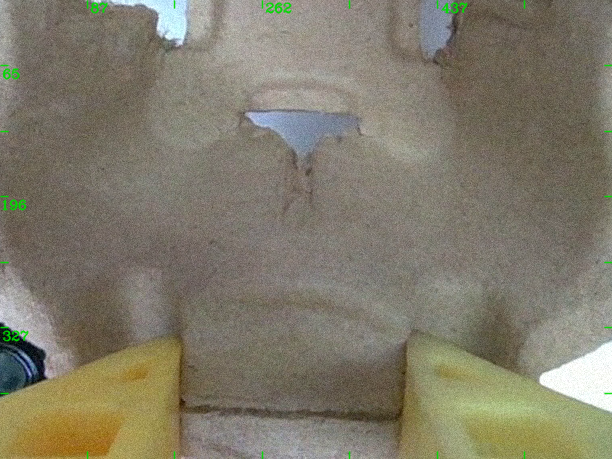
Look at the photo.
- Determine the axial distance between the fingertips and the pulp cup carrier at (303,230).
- 0.8 cm
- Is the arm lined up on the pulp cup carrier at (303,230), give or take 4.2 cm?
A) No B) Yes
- B
